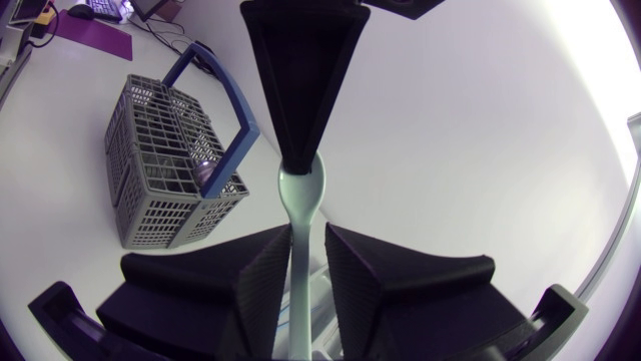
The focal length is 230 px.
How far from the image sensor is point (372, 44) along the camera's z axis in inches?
29.16

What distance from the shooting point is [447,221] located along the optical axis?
61.2 centimetres

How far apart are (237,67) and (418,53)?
0.829 m

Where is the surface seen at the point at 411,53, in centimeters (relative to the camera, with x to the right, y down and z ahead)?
(35.3, -40.8, 67.8)

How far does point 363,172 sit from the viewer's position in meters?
0.736

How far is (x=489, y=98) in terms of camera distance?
1.826ft

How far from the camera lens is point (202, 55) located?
0.251 m

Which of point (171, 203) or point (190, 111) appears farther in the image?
point (190, 111)

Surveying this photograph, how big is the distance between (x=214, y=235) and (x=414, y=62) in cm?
77.9

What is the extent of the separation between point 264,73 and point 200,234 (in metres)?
0.282

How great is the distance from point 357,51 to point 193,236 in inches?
31.35

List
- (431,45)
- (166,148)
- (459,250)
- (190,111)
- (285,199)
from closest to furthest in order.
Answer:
(285,199) → (166,148) → (190,111) → (459,250) → (431,45)

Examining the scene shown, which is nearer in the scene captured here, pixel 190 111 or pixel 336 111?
pixel 190 111

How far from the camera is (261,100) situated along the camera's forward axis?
0.934m

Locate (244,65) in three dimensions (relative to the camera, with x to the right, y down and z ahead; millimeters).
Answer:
(-325, -505, 1001)

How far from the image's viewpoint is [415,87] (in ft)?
2.206

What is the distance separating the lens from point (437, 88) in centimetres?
64.0

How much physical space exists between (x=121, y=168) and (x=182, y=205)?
10.4 cm

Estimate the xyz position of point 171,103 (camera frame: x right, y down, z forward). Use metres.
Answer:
(-0.202, -0.095, 0.276)

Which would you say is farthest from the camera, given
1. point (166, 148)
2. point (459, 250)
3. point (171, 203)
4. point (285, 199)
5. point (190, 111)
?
point (459, 250)

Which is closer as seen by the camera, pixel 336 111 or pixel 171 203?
pixel 171 203

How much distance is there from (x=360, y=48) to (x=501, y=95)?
0.546m

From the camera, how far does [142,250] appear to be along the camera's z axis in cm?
21.6
